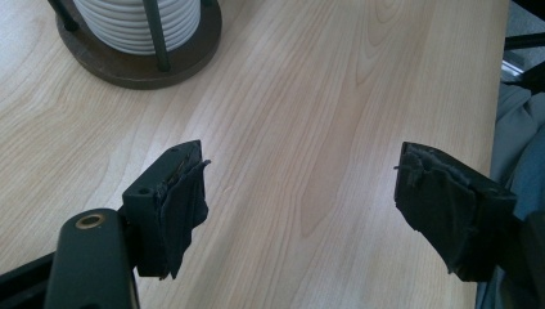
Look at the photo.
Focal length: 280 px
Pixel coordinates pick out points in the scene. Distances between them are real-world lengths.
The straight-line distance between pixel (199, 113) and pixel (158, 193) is 13.1 cm.
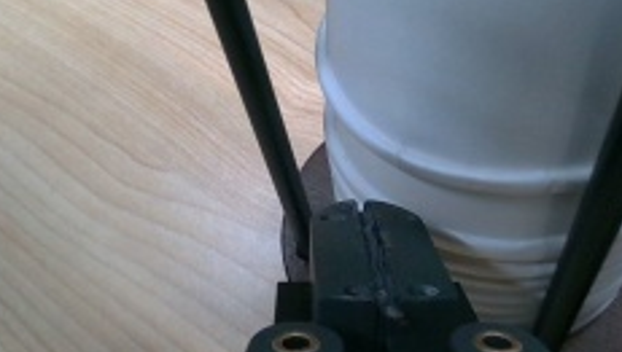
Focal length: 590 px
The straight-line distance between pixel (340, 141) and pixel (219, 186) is 10.7 cm.
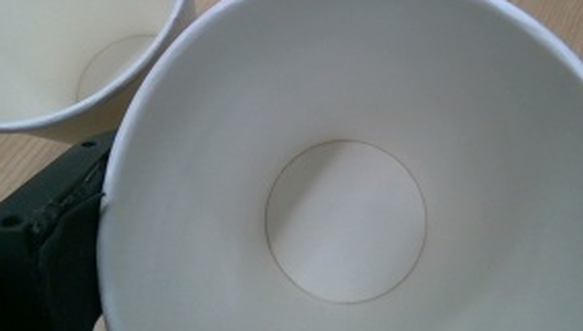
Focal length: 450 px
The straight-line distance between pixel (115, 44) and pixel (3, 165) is 6.7 cm.
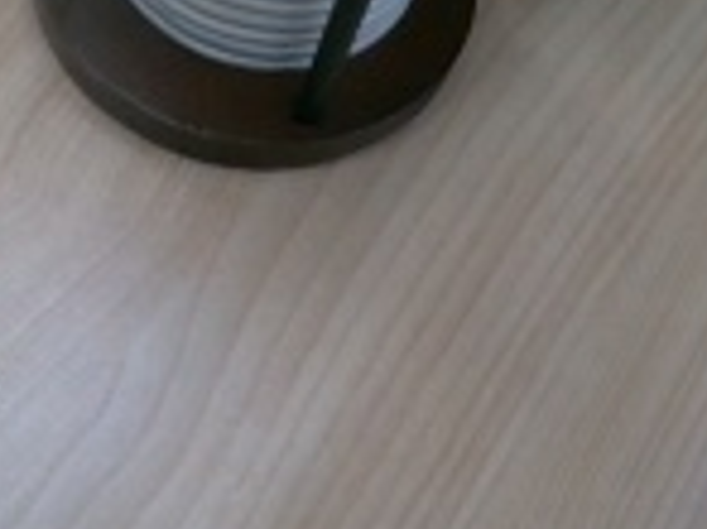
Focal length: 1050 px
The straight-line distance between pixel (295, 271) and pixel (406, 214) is 3.1 cm.
